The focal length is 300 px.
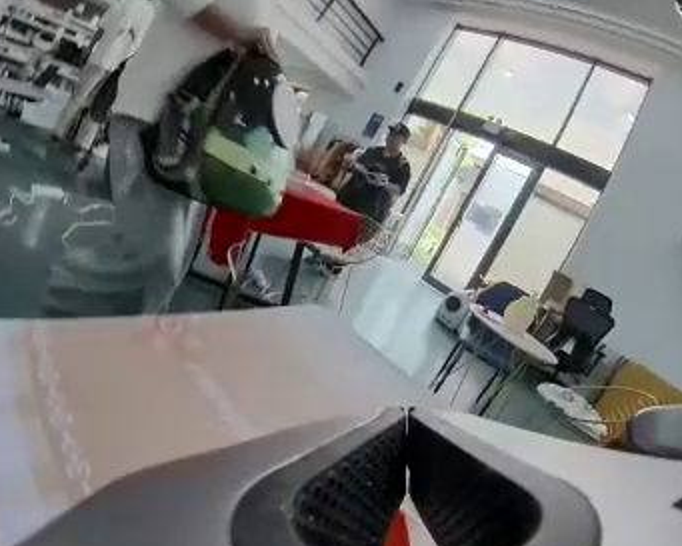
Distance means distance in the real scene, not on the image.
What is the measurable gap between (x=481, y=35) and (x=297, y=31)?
10.115 ft

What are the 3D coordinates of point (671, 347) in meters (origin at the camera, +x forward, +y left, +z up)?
(2.221, -3.774, -0.965)

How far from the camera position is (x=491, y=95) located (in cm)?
386.7

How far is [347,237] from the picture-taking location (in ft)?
5.441

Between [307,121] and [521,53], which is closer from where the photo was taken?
[521,53]

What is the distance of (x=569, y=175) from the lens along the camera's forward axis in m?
3.185

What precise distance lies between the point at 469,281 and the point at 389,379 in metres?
3.961

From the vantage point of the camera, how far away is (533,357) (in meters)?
1.068

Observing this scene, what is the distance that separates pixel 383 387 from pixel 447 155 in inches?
181.10

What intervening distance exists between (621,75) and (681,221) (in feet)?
7.797

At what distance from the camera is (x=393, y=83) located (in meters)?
4.559

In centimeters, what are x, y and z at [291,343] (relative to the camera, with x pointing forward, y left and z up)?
(48.7, 8.1, -11.2)

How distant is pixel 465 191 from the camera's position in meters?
4.133

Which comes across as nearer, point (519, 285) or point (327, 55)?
point (519, 285)

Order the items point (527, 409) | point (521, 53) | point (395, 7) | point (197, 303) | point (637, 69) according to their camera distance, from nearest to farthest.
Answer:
point (197, 303) < point (527, 409) < point (637, 69) < point (521, 53) < point (395, 7)

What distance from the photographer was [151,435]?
0.828 feet

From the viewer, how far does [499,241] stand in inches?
149.64

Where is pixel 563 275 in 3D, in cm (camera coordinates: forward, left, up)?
(272.8, -239.0, -4.8)

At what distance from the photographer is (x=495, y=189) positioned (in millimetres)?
3859

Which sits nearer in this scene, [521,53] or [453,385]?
[453,385]

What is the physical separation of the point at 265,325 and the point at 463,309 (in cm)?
269.7

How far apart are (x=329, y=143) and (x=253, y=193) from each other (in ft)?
16.014

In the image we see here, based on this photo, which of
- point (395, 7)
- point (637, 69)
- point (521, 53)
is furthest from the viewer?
point (395, 7)
